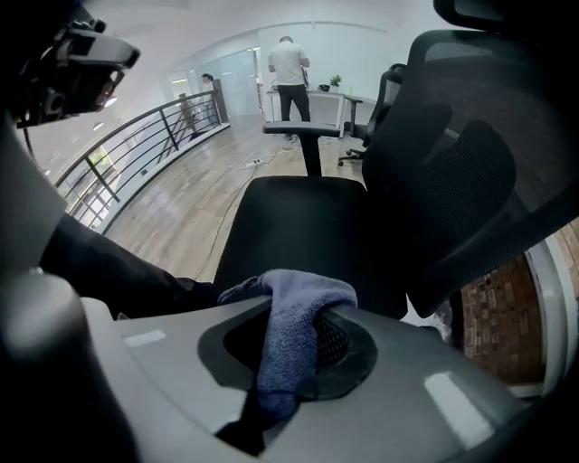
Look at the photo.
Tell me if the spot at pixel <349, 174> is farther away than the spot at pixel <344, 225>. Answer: Yes
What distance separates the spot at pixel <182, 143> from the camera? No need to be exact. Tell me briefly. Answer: About 2.0 metres.
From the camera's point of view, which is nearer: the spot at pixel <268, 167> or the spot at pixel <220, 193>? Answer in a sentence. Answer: I'd say the spot at pixel <220, 193>.
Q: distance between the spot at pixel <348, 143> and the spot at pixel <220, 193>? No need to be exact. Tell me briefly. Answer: About 2.1 metres, straight-line.
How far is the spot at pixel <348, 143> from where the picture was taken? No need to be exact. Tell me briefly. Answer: 1.9 metres.
